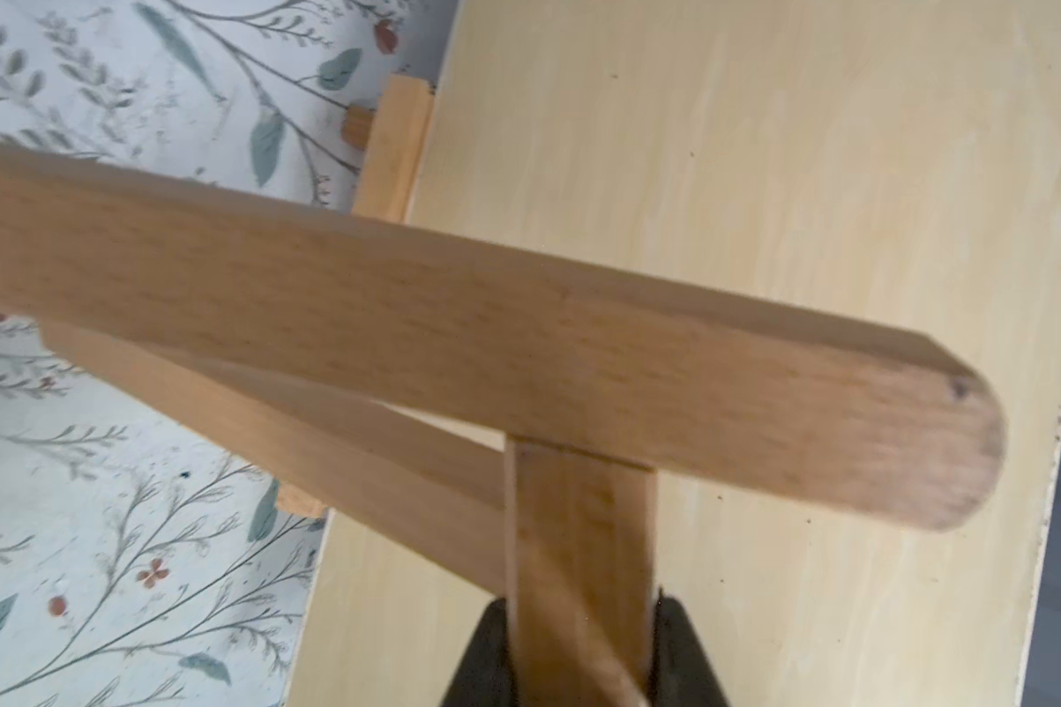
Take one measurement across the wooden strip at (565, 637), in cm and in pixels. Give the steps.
Real size ≈ 1.7 cm
Edge pixels: (509, 637), (650, 637)
Size in pixels = 650 − 509 = 141 px
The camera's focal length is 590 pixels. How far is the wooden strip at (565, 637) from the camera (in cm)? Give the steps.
Distance = focal length × real size / size in pixels = 590 × 1.7 / 141 = 7.1 cm
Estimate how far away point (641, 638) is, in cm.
7.3
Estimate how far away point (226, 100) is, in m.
0.262
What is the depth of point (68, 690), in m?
0.244
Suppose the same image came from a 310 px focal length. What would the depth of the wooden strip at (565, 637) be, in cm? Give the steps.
Distance = focal length × real size / size in pixels = 310 × 1.7 / 141 = 3.7 cm
